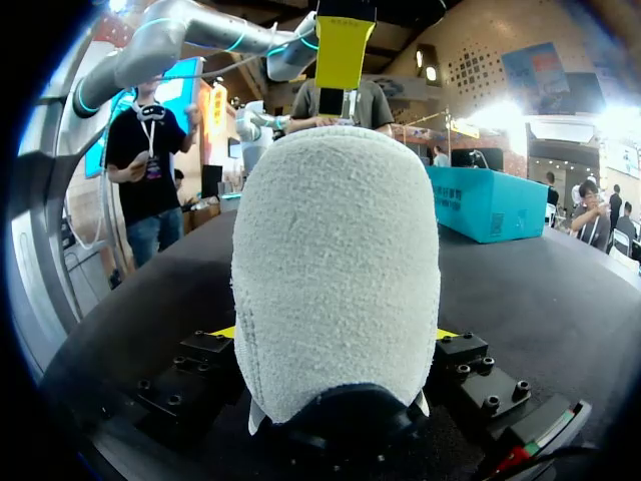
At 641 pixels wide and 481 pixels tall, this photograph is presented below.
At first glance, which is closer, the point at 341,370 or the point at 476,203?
the point at 341,370

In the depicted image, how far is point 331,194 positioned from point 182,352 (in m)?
0.082

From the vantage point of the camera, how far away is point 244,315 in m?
0.049

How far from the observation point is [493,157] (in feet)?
13.124

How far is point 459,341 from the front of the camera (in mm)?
71

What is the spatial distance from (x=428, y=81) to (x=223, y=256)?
6881 millimetres

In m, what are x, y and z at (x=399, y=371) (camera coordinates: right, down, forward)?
(0.017, 0.032, 0.046)

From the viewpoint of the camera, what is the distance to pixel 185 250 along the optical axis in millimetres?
348

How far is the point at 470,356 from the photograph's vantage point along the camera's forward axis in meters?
0.062

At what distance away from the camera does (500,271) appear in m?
0.231

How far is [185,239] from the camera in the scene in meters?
0.409

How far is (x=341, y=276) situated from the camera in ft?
0.151

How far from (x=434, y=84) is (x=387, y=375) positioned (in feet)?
22.913

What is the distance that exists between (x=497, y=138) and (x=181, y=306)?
627.2 centimetres

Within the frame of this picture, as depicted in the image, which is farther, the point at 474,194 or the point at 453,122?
the point at 453,122

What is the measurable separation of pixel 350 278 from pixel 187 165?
14.371ft

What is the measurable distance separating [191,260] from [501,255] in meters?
0.532

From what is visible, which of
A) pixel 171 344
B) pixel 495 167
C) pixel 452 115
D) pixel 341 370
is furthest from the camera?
pixel 452 115

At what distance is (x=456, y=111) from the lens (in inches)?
169.86

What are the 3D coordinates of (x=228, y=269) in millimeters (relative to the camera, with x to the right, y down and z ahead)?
(-150, 32, 271)

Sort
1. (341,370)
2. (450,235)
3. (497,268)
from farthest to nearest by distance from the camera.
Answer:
(450,235) → (497,268) → (341,370)

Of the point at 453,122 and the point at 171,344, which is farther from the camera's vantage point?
the point at 453,122

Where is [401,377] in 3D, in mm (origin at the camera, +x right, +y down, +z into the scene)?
(17, 34, 46)
